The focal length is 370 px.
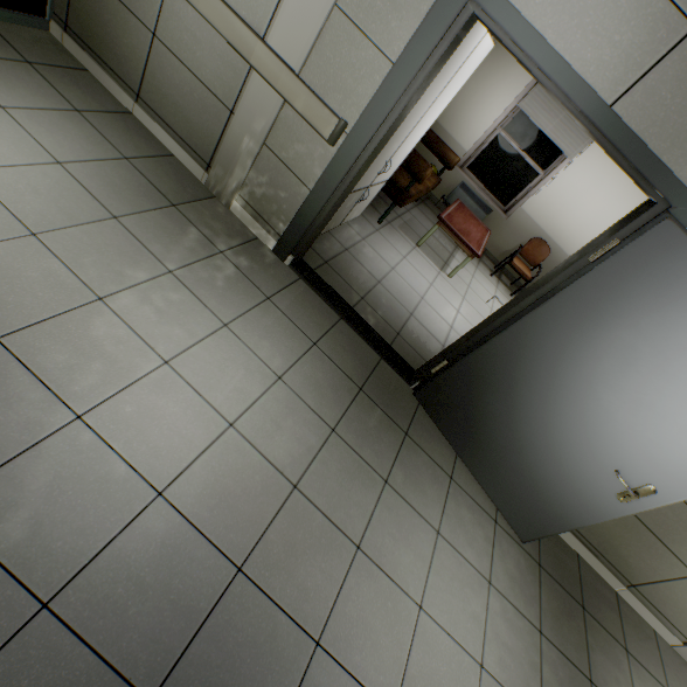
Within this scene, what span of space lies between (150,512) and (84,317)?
1.06 meters

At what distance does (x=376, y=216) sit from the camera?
5.12 metres

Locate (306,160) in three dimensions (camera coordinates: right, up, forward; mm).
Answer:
(-274, 1366, 2781)

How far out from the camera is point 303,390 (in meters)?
2.56

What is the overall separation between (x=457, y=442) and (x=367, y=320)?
1.32m

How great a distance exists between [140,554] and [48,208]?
1.99 meters

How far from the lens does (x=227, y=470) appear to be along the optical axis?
1.95 m

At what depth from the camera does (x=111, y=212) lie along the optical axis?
2.45m

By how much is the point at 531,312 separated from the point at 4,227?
313 centimetres

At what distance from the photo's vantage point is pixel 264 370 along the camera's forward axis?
2.46 m

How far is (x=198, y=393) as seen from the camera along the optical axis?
209 cm

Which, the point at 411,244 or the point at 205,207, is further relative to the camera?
the point at 411,244

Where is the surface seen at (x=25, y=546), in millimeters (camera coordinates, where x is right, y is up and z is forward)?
(-1150, -732, 1361)

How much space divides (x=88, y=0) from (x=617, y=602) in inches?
262

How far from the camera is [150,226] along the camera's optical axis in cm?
258

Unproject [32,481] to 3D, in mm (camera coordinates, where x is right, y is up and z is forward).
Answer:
(-1217, -541, 1471)

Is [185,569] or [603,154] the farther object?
[603,154]

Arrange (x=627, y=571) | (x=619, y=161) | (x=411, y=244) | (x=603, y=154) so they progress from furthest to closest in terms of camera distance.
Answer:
(x=603, y=154) > (x=411, y=244) > (x=627, y=571) > (x=619, y=161)

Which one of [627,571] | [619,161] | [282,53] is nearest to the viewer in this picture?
[619,161]

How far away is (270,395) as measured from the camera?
7.79ft

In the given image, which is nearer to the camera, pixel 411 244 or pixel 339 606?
pixel 339 606

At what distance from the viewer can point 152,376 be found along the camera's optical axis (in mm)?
1992

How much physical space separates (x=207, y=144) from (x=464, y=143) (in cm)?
518
